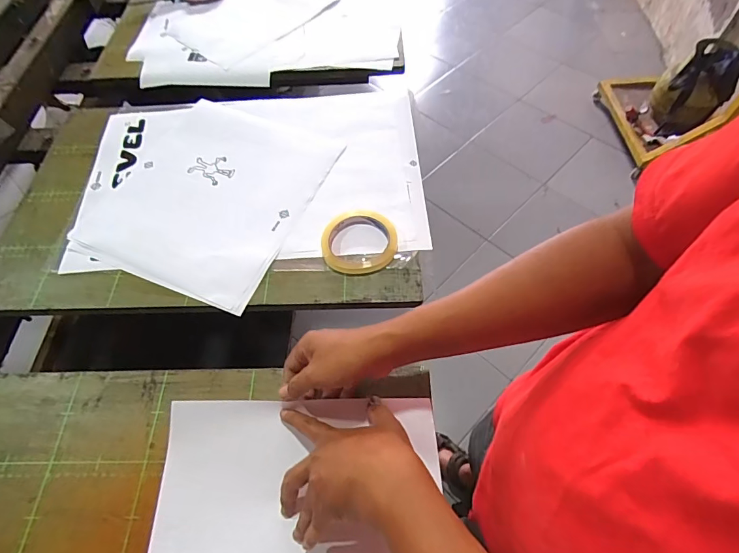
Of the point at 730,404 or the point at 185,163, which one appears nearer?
the point at 730,404

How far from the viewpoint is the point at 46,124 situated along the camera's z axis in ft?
2.39

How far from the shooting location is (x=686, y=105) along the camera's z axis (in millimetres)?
1712

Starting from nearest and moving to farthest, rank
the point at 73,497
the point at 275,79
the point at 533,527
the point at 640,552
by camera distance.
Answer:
the point at 640,552 < the point at 533,527 < the point at 73,497 < the point at 275,79

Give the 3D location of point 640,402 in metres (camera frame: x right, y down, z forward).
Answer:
(0.158, 0.073, 0.247)

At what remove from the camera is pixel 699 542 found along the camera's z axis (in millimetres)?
191

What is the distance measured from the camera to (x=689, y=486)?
20.0 centimetres

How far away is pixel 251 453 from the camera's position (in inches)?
17.23

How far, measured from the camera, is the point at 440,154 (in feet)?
6.41

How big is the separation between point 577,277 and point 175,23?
2.977 feet

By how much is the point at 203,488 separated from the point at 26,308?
0.34 m

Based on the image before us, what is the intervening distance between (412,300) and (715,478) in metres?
0.36

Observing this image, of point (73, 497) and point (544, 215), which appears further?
point (544, 215)

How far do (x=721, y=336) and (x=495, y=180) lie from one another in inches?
69.21

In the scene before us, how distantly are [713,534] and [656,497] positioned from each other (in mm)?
31

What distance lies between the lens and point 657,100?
1753 mm

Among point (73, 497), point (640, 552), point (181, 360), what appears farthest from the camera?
point (181, 360)

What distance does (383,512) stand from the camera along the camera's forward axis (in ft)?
1.00

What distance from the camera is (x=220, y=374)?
0.48m

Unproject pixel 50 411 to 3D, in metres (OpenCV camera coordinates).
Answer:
(-0.351, 0.149, 0.467)

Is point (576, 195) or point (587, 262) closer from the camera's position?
point (587, 262)

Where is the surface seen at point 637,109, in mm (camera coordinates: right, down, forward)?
(1160, -725, 1836)

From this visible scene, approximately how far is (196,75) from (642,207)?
29.91 inches
